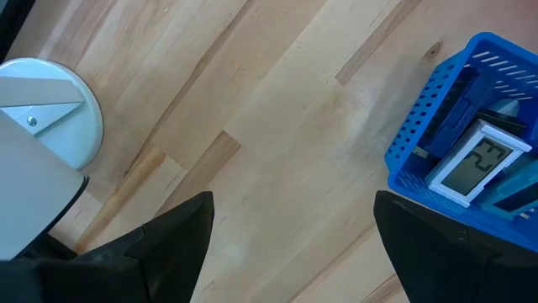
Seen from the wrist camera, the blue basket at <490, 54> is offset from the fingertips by 134 mm right.
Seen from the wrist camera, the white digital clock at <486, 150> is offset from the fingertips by 147 mm right.
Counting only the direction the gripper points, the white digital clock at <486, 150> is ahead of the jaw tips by 91 mm.
